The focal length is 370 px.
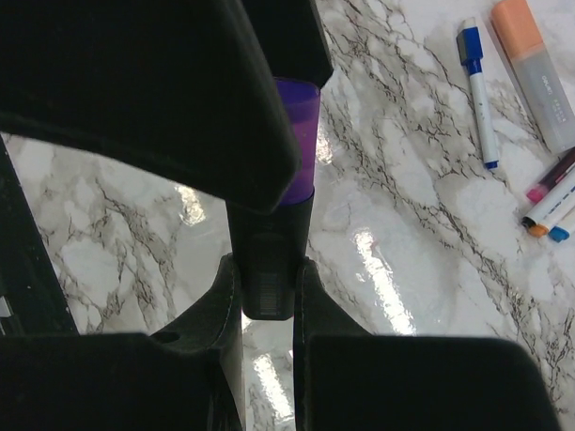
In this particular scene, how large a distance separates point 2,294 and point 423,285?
13.26 inches

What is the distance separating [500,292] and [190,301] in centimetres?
23.9

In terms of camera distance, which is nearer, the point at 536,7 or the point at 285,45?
the point at 285,45

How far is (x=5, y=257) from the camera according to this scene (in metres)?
0.299

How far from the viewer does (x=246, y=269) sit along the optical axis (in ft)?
0.428

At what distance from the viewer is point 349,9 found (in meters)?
0.285

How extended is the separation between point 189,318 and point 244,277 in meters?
0.035

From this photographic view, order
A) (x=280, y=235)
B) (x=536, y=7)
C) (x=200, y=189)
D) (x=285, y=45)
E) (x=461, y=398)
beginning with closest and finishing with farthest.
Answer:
(x=461, y=398) → (x=200, y=189) → (x=285, y=45) → (x=280, y=235) → (x=536, y=7)

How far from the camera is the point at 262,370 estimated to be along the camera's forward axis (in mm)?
285

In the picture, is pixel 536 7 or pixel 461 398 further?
pixel 536 7

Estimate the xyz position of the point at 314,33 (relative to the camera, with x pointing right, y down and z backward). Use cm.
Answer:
(0.7, -4.4, -9.0)

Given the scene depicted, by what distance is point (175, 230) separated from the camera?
29.1cm

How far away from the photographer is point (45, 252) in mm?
297

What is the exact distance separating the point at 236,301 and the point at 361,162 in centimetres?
20.5

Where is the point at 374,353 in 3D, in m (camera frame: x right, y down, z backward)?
(0.008, 0.012, -0.033)

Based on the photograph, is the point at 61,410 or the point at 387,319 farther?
the point at 387,319

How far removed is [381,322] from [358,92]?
0.583 ft

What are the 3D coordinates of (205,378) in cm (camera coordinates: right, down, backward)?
(-1.2, 2.5, -5.5)

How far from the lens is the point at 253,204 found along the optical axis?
0.063 metres

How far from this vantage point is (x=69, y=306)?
29.5cm

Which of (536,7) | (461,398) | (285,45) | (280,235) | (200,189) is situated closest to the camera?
(461,398)

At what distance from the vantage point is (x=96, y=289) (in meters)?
0.294

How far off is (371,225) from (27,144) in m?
0.284
